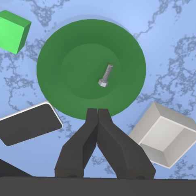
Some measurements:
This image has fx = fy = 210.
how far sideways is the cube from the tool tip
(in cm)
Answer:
12.2 to the left
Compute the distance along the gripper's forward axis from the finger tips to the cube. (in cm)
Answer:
20.3
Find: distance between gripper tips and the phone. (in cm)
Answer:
32.9
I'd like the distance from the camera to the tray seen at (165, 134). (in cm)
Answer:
47.2
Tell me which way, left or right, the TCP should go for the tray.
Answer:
right
